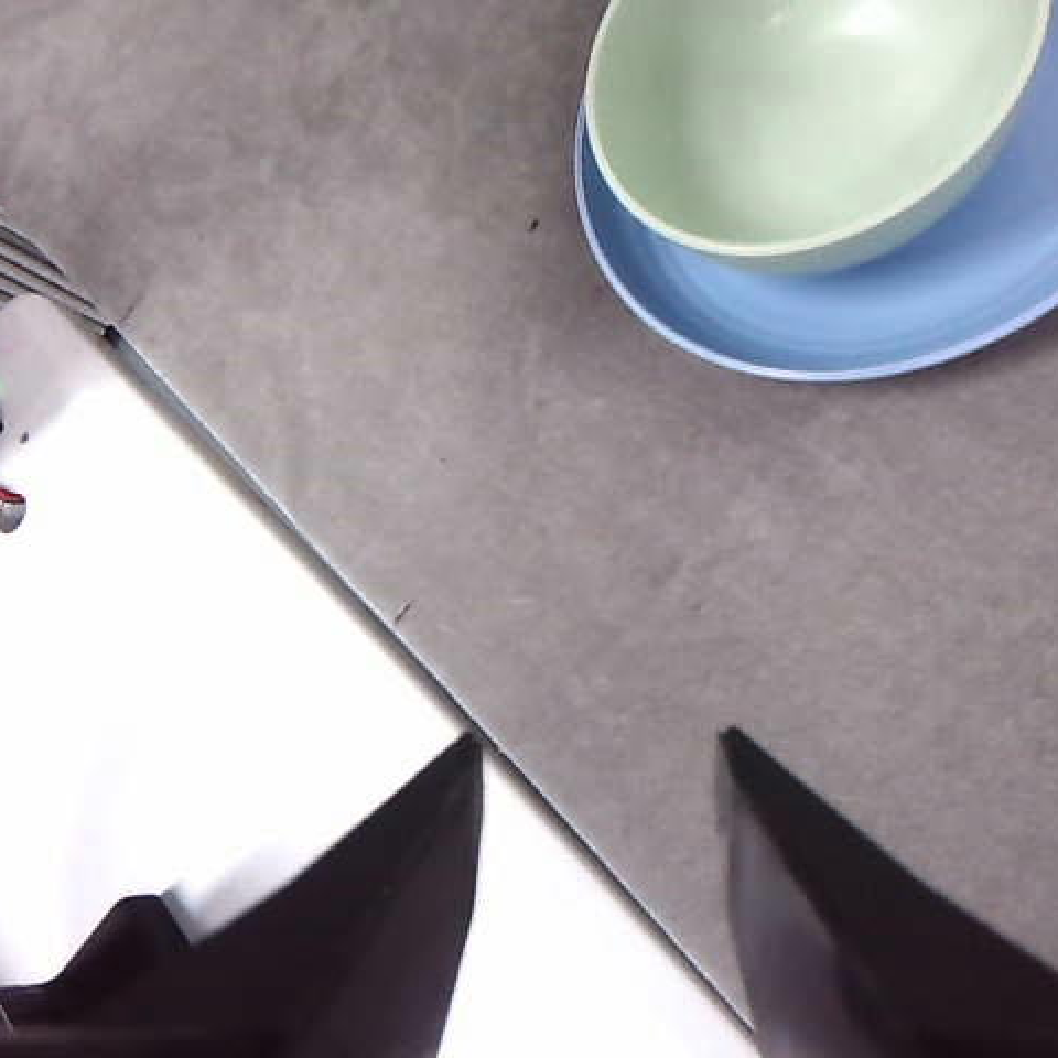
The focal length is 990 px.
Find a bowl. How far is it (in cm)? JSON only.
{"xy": [776, 133], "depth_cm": 35.3}
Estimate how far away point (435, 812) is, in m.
0.099
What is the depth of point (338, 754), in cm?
36.6
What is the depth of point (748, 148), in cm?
35.5
